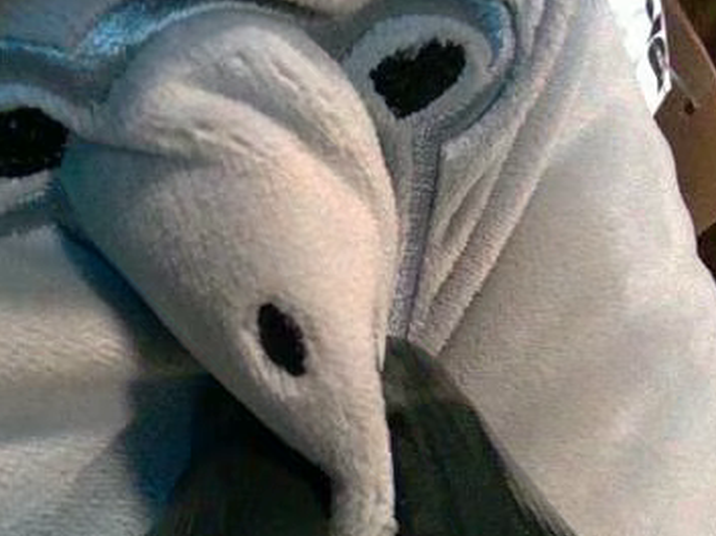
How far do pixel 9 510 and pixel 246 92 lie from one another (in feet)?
0.15

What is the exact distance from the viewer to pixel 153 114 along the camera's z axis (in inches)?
2.48

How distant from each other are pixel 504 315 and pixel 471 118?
1.37 inches

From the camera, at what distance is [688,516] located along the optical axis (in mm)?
126

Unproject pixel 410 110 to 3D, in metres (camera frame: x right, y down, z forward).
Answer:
(0.005, -0.016, 0.087)

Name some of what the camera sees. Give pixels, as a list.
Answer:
- white tag [646,13]

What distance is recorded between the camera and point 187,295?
67 mm

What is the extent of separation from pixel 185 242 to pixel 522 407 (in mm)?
68

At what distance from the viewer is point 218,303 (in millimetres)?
67

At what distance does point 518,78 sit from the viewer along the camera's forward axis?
9.4 centimetres

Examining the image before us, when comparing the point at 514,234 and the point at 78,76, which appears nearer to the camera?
the point at 78,76

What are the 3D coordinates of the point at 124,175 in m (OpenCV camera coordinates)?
(-0.019, -0.008, 0.066)

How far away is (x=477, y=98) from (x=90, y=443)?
55 mm

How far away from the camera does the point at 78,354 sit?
76 millimetres

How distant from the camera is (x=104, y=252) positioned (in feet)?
0.24

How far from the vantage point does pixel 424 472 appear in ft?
0.23
